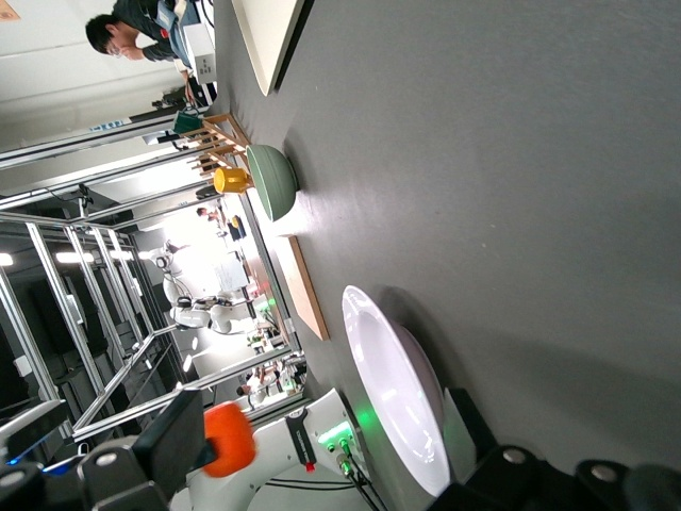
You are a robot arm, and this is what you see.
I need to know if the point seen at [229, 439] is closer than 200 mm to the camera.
no
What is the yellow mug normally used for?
Holding drinks
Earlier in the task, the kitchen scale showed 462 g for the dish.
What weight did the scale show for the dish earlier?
The scale showed 462 g.
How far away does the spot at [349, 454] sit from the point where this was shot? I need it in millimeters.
927 mm
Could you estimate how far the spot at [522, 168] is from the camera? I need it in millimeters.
190 mm
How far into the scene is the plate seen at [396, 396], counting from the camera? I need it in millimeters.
476 mm
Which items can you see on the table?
White dish, green bowl, yellow mug, wooden rack, wooden block, white board
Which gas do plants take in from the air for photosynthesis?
Plants take in carbon dioxide for photosynthesis.
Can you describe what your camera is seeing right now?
A sideways view of a grey tabletop with several pieces of tableware on it, in a lab with metal frames, robot arms and people in the background.
